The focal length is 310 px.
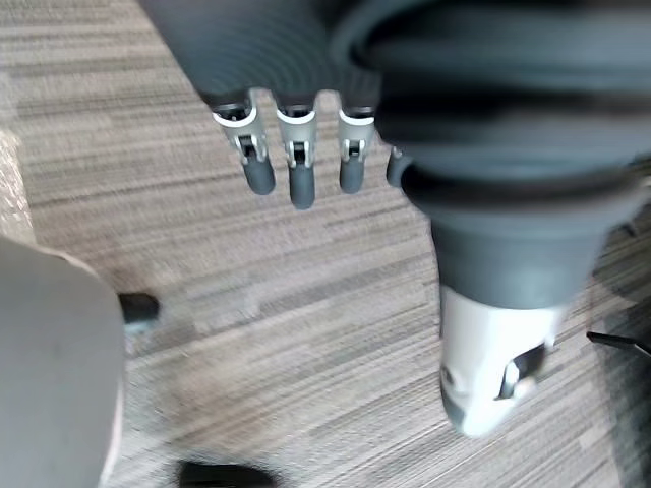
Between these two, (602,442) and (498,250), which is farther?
(602,442)

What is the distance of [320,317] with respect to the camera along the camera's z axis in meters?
0.589

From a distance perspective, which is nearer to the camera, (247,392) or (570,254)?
(570,254)

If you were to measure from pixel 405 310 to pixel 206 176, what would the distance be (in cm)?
47.2

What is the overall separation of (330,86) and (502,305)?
0.076 m

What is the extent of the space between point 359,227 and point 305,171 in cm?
48.0

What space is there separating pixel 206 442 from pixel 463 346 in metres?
0.543

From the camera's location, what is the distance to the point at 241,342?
0.536 metres

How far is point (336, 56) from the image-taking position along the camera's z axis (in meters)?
0.062

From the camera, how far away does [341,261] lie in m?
0.618

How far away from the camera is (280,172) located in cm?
59.8

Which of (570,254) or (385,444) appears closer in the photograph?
(570,254)

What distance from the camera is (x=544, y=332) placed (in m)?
0.093

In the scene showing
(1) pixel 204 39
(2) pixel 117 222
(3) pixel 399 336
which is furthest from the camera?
(3) pixel 399 336

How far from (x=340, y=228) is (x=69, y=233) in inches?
17.62

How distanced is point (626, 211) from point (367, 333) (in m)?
0.580

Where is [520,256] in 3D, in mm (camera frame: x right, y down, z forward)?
(46, 1, 76)

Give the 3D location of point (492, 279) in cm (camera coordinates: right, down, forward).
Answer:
(4.3, 0.7, 8.3)

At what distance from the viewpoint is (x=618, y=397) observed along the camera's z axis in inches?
34.07

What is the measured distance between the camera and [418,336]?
65.9 cm

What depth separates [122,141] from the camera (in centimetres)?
51.3

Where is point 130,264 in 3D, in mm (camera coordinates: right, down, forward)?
(-328, 20, 494)

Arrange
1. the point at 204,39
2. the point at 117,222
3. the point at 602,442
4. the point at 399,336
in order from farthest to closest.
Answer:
the point at 602,442, the point at 399,336, the point at 117,222, the point at 204,39
